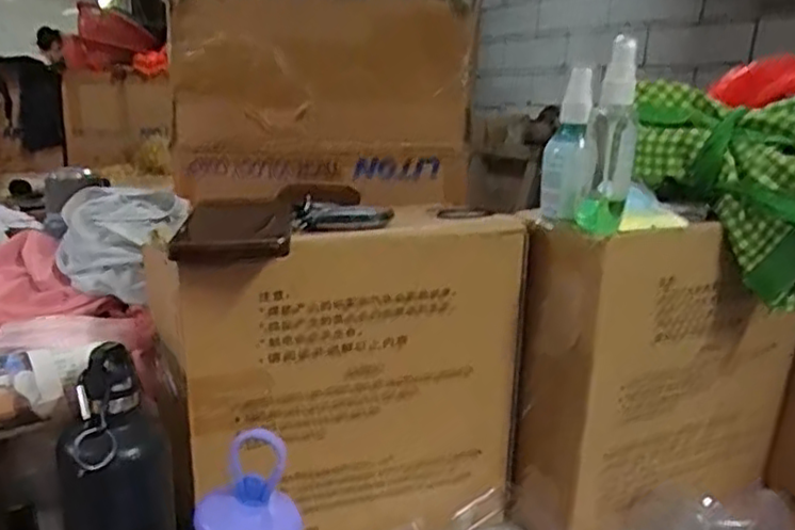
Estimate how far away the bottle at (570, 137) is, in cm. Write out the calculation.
Opposite edges: (576, 66), (563, 220)
True size ≈ 12.5 cm
Size in the image = √((576 − 563)² + (220 − 66)²) = 155 px
Focal length ≈ 730 px
Distance from the camera = focal length × true size / size in the image = 730 × 12.5 / 155 = 58.9 cm
